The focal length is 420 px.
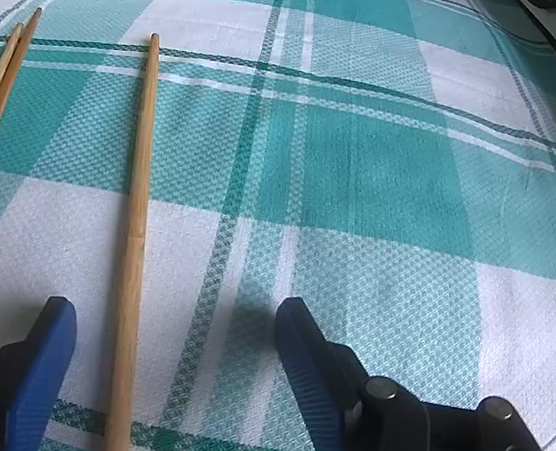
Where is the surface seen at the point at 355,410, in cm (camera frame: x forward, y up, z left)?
(7.8, -3.7, -1.7)

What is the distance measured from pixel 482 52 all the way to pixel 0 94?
312mm

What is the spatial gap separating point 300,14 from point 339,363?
225mm

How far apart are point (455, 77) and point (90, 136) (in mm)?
213

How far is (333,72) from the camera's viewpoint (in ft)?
0.690

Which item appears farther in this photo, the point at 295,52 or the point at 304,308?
the point at 295,52

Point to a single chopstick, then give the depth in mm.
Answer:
(133, 213), 137 mm

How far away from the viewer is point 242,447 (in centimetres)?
10.4

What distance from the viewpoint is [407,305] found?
139 mm

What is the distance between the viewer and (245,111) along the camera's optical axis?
0.590 ft

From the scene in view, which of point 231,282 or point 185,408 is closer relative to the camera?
point 185,408

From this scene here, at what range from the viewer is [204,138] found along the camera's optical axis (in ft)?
0.548

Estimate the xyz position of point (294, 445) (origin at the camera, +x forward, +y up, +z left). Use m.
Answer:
(0.107, -0.061, -0.008)

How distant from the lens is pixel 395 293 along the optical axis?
14.0 cm

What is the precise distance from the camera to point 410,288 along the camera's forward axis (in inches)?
5.60

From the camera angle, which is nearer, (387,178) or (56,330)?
(56,330)

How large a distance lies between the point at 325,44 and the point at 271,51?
3.6 cm

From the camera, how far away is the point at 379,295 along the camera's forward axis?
13.9cm
